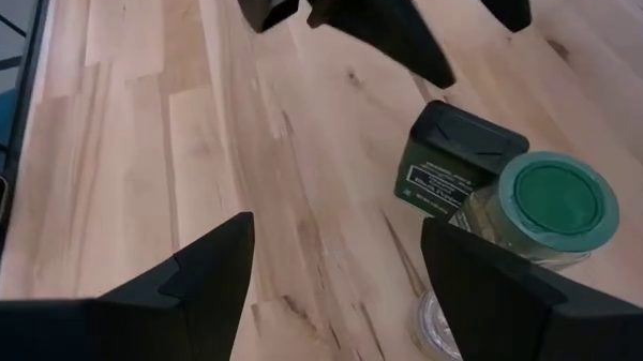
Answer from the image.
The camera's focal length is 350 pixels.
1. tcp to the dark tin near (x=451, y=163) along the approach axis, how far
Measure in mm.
Along the tool axis, the dark tin near (x=451, y=163) sits beyond the tool tip by 83 mm.
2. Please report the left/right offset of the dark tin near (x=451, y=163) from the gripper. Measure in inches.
Laterally, the dark tin near (x=451, y=163) lies away from the gripper tips by 2.7 in to the right.
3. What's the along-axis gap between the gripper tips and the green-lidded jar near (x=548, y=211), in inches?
The forward offset of the green-lidded jar near (x=548, y=211) from the gripper's fingertips along the gripper's pointing direction is 1.1 in.
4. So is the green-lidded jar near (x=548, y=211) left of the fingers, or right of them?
In the photo, the green-lidded jar near (x=548, y=211) is found to the right of the gripper.
